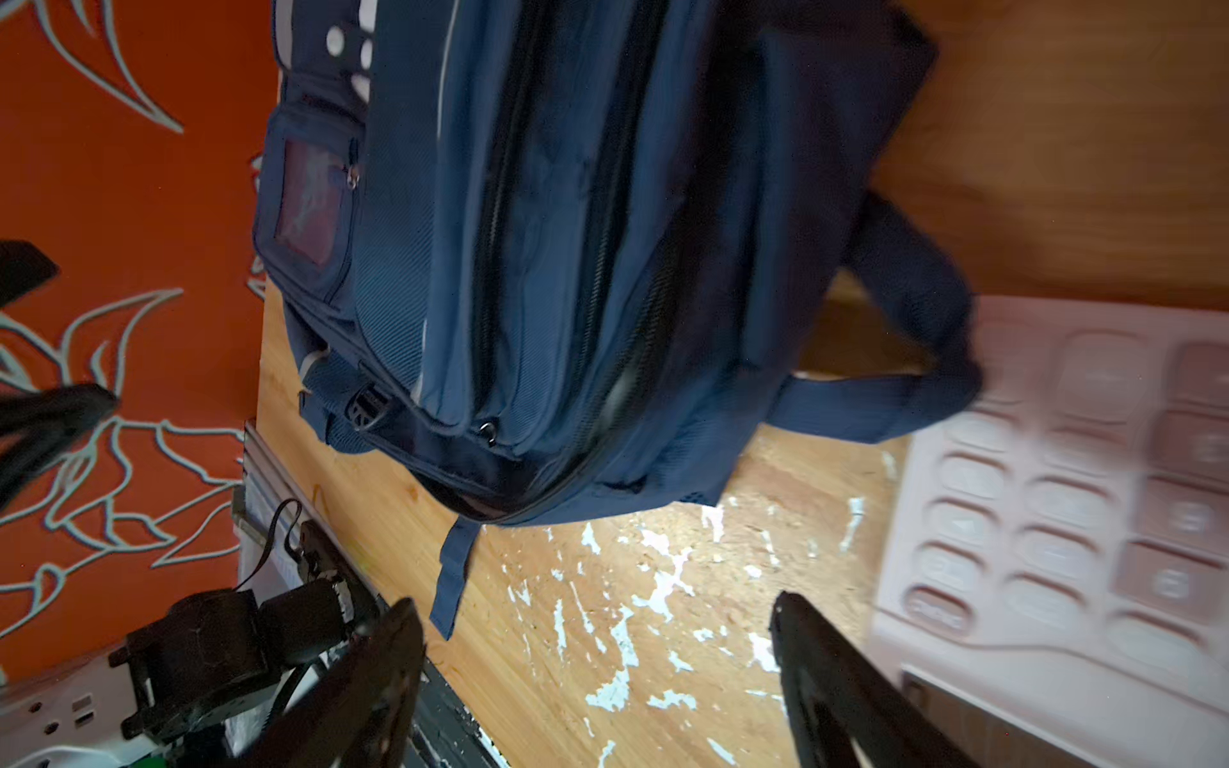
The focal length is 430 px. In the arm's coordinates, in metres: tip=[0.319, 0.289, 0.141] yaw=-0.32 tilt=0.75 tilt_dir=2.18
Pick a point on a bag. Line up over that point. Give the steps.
Bag: pixel (557, 238)
Going straight down, the gripper lands at: (759, 478)
Offset right in the picture ≈ -0.034 m
Offset up in the picture ≈ 0.087 m
Picture right, in the arm's axes = (cos(yaw), sin(yaw)) = (cos(-0.32), sin(-0.32)) = (0.949, -0.315)
Picture up, in the arm's axes = (-sin(yaw), cos(yaw)) = (0.315, 0.949)
Move = offset right × picture right + offset up × picture up = -0.034 × (0.949, -0.315) + 0.087 × (0.315, 0.949) = (-0.005, 0.093) m
Target = tip + move = (0.319, 0.289) + (-0.005, 0.093) = (0.314, 0.382) m
Distance to move = √((-0.005)² + 0.093²) = 0.093 m
Lined up before the move (within 0.02 m)? 0.093 ≥ 0.02, so no
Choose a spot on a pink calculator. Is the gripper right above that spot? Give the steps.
Pink calculator: pixel (1052, 601)
Going straight down, the gripper lands at: (759, 478)
Offset right in the picture ≈ 0.089 m
Offset up in the picture ≈ -0.014 m
Picture right, in the arm's axes = (cos(yaw), sin(yaw)) = (cos(-0.32), sin(-0.32)) = (0.949, -0.315)
Picture up, in the arm's axes = (-sin(yaw), cos(yaw)) = (0.315, 0.949)
Move = offset right × picture right + offset up × picture up = 0.089 × (0.949, -0.315) + (-0.014) × (0.315, 0.949) = (0.080, -0.041) m
Target = tip + move = (0.319, 0.289) + (0.080, -0.041) = (0.399, 0.248) m
Distance to move = √(0.080² + (-0.041)²) = 0.090 m
Lined up (within 0.02 m)? 0.090 ≥ 0.02, so no
